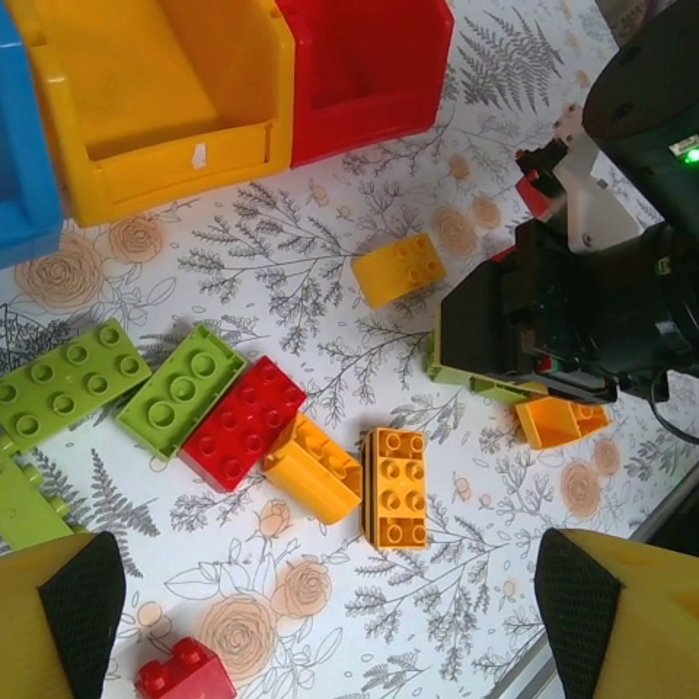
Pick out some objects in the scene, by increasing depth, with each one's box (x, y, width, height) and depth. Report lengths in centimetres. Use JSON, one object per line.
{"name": "orange toy brick", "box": [262, 414, 101, 110], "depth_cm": 26.8}
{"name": "red toy brick", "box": [181, 357, 125, 135], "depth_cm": 27.3}
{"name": "green toy brick", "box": [118, 325, 128, 135], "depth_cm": 27.7}
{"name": "red toy brick", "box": [516, 173, 37, 45], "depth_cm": 28.8}
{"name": "orange toy brick", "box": [363, 428, 64, 121], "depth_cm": 30.4}
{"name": "yellow plastic bin", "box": [6, 0, 288, 226], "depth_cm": 31.2}
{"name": "orange toy brick", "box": [351, 233, 95, 76], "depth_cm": 35.2}
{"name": "red plastic bin", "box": [277, 0, 177, 166], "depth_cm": 38.8}

